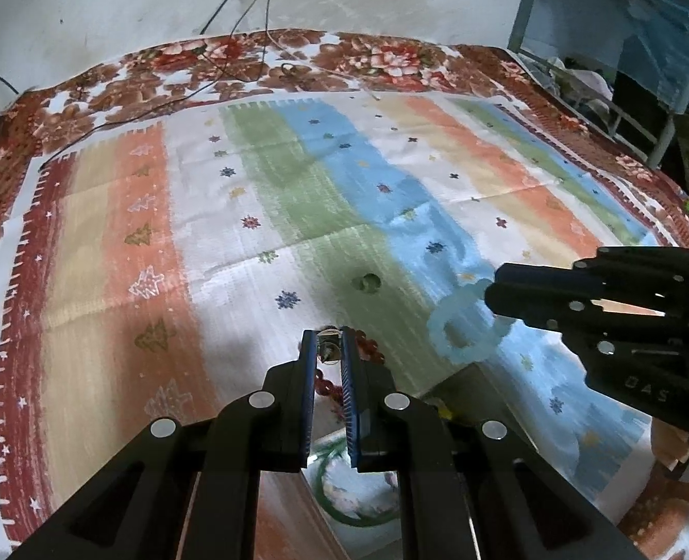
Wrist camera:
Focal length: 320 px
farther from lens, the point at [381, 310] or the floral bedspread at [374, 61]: floral bedspread at [374, 61]
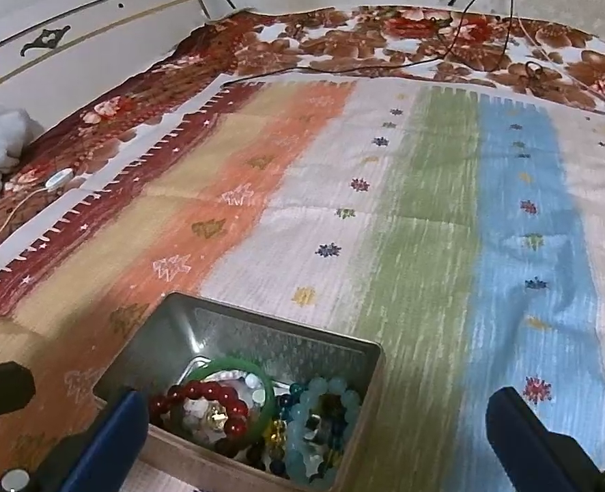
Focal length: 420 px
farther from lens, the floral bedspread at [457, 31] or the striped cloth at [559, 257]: floral bedspread
